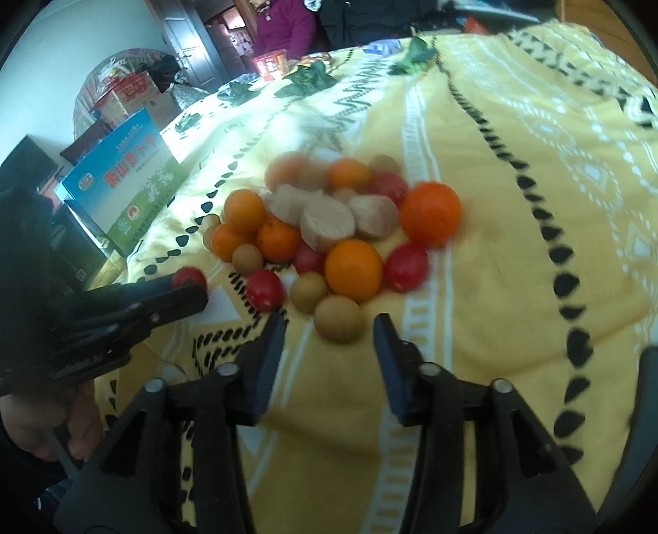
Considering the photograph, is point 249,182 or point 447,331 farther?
point 249,182

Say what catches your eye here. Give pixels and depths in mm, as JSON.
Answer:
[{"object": "tan round fruit", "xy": [339, 318], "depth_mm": 125}]

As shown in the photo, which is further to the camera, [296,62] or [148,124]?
[296,62]

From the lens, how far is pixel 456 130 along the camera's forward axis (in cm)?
21.7

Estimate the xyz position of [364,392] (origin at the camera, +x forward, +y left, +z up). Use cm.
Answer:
(10.8, -1.9, -6.2)

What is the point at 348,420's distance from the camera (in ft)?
0.326

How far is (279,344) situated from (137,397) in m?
0.064

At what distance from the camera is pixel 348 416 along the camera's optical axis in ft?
0.332

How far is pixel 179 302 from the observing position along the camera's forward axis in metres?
0.131

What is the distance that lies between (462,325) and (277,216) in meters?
0.134

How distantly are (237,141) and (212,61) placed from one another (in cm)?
256.2

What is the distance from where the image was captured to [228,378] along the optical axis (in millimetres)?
72

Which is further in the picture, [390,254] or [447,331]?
[390,254]

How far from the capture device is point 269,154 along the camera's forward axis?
296mm

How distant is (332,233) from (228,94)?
70.9 centimetres

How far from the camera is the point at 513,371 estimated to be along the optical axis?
83mm

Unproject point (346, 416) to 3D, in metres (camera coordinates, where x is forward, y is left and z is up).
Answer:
(0.101, -0.010, -0.072)

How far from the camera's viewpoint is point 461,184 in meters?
0.158
